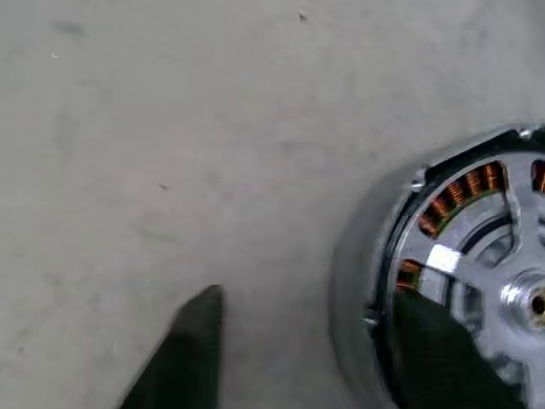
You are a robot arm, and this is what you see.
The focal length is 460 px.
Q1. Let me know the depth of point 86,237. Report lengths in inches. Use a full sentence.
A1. The estimated depth of point 86,237 from the camera is 4.0 inches.

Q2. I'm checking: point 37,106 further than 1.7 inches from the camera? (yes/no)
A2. yes

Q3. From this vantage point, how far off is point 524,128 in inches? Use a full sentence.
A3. Looking through the camera, point 524,128 is about 4.0 inches away.

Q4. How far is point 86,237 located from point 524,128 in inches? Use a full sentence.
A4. The distance from point 86,237 to point 524,128 is 3.9 inches.

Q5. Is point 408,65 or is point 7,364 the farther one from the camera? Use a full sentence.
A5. Comparing point 7,364 and point 408,65, the more distant object is point 408,65.

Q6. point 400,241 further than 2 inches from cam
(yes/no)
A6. yes

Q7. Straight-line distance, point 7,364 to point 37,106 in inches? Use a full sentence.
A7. distance from point 7,364 to point 37,106 is roughly 2.3 inches

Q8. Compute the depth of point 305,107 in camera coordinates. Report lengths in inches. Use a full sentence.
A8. The picture puts point 305,107 at a depth of 4.7 inches.

